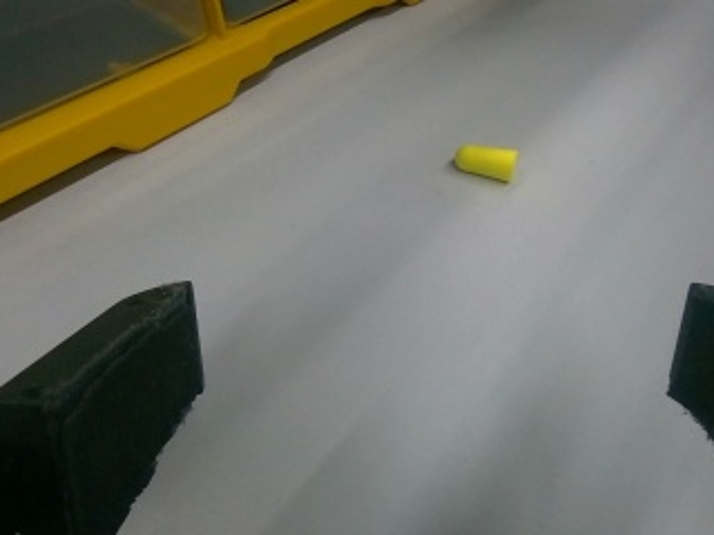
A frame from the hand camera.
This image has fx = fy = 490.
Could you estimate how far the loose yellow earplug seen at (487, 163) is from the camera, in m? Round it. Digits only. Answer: 0.20
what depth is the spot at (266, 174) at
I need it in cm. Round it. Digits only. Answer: 21
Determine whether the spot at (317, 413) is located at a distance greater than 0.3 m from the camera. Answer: No
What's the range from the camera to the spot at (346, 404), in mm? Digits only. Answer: 143
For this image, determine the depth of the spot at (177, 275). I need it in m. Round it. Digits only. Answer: 0.17
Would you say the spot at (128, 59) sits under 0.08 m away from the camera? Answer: No
